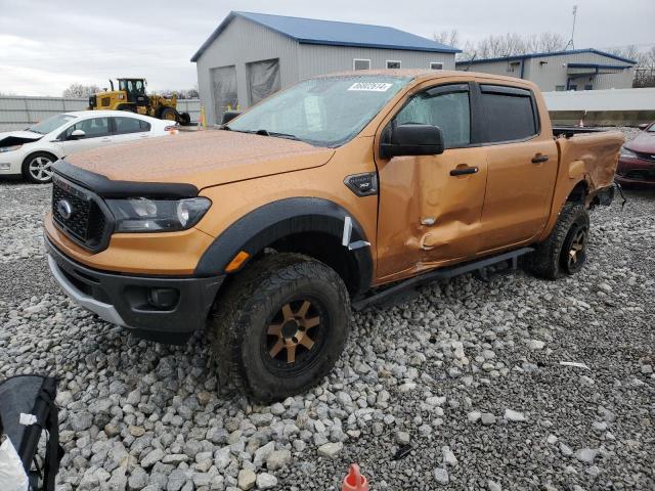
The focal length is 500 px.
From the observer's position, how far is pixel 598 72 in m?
37.5

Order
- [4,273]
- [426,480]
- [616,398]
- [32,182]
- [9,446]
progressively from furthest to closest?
[32,182] > [4,273] > [616,398] > [426,480] > [9,446]

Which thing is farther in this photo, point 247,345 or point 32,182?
point 32,182

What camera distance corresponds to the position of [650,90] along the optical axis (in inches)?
824

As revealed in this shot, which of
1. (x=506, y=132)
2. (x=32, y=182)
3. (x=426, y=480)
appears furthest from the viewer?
(x=32, y=182)

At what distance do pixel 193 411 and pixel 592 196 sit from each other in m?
4.34

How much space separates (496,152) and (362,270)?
5.03 ft

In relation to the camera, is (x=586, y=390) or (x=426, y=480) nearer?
(x=426, y=480)

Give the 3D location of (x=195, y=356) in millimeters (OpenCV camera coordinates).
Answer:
(-863, 729, 3279)

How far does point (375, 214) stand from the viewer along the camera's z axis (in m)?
3.00

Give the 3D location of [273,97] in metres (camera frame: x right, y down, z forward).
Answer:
(-0.44, -1.22, 4.12)

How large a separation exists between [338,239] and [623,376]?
2.07m

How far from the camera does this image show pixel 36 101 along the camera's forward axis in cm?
2597

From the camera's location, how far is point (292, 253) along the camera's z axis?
9.37ft

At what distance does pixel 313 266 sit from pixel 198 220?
2.32ft

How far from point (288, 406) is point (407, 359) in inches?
37.7

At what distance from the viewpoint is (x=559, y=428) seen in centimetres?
270

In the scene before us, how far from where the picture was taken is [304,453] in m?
2.51

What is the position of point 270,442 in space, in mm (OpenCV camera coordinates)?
(-291, 1009, 2559)

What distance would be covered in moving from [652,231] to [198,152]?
6.27 m

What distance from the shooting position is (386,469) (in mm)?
2418

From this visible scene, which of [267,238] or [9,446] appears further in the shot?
[267,238]

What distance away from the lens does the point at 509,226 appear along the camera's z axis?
4.00 metres
